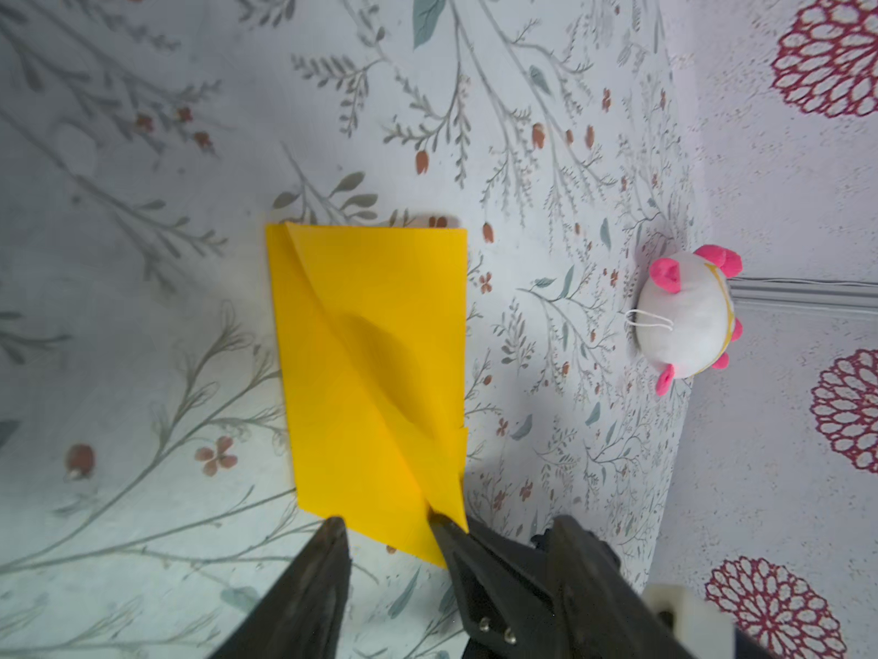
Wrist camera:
Suppose the plush toy doesn't move. Would the gripper need to move left to come in line with it? Yes or no?
No
Should the gripper move to the right or to the left in order to line up with the yellow paper near (369, 289)?
left
For the yellow paper near (369, 289) to reach the plush toy, which depth direction relative to the camera is needed: farther or closer?
farther
